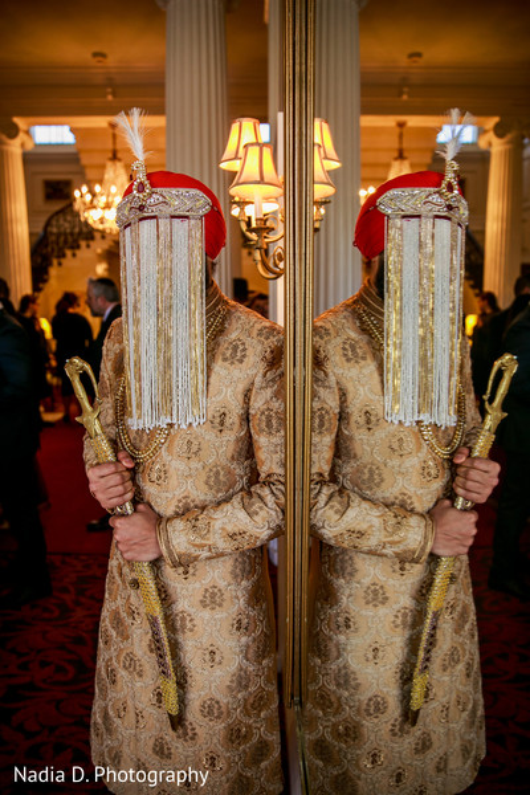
the pearl tassel veil near (162, 294) depth (m):
1.58
the spot at pixel (176, 367) camera depth (m):
1.61
point-to-point distance the pearl tassel veil near (162, 294)–the spot at pixel (176, 367) (m):
0.15
the spot at pixel (390, 432) distance from lens (m):
1.63
